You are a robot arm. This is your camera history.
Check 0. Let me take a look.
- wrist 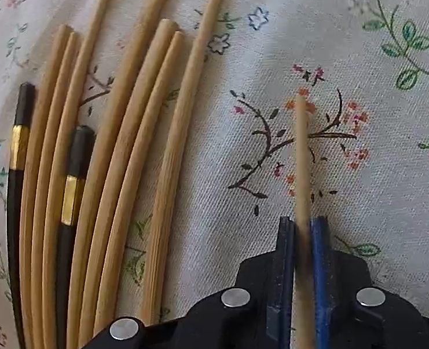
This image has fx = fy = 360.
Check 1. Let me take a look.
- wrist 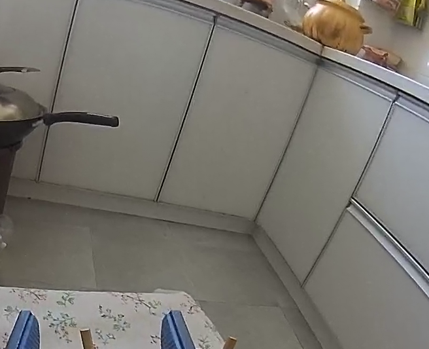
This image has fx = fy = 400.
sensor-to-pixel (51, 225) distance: 1.16 meters
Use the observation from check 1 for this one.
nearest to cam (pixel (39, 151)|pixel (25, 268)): Pixel (25, 268)
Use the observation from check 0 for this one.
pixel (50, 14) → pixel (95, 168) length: 0.09 meters
